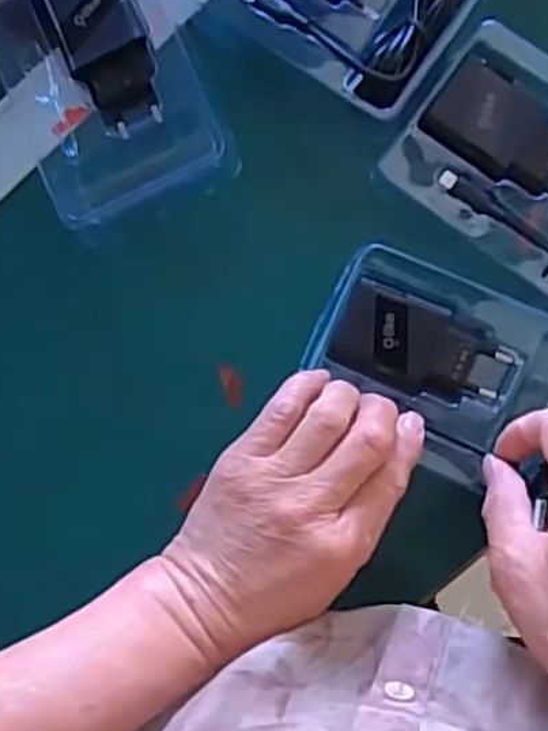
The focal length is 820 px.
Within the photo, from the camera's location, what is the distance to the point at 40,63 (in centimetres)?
40.2

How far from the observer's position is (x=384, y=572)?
0.422 meters

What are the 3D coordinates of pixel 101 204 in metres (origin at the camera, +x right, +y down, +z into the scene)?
(-0.088, -0.082, 0.413)

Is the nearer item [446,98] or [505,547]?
[505,547]

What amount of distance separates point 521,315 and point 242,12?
197 mm

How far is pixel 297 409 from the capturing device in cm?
35.8

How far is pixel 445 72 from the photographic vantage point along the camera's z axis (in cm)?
38.0

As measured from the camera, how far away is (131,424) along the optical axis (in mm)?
470

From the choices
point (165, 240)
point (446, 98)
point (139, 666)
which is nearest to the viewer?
point (139, 666)

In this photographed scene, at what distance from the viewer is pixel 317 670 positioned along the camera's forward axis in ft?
1.120

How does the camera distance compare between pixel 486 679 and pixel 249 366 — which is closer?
pixel 486 679

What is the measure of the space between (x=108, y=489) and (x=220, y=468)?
15.2cm

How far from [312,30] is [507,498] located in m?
0.231

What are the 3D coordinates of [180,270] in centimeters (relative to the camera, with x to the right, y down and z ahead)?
(-5.1, -5.1, 43.8)

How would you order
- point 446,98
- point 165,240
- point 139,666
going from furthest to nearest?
1. point 165,240
2. point 446,98
3. point 139,666

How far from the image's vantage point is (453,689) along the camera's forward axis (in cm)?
34.0

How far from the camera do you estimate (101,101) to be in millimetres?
401

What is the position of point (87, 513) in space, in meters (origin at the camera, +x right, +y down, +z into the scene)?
(-0.112, 0.089, 0.485)

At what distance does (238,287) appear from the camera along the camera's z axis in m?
0.447

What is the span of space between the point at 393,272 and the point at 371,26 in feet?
0.380

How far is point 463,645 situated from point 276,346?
0.612 ft

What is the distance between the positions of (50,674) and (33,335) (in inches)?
7.37

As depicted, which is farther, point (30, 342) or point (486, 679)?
point (30, 342)
